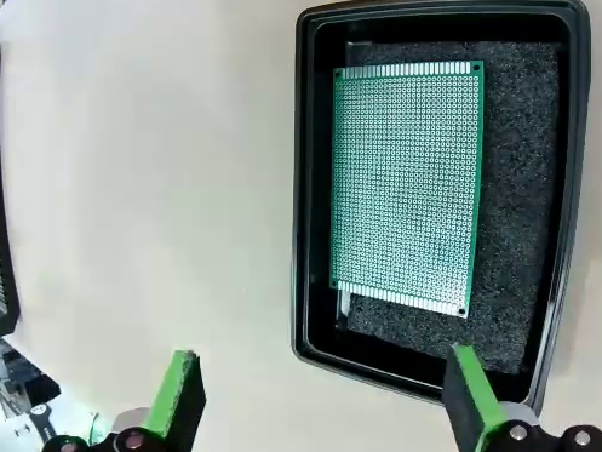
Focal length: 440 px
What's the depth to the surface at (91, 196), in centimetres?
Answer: Roughly 40 cm from the viewpoint.
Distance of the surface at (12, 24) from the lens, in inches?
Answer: Depth: 19 in.
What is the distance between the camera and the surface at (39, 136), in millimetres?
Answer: Around 458 mm.
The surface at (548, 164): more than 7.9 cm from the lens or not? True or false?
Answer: True
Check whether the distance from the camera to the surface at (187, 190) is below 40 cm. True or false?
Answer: True
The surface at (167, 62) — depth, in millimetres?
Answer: 304 mm, roughly.
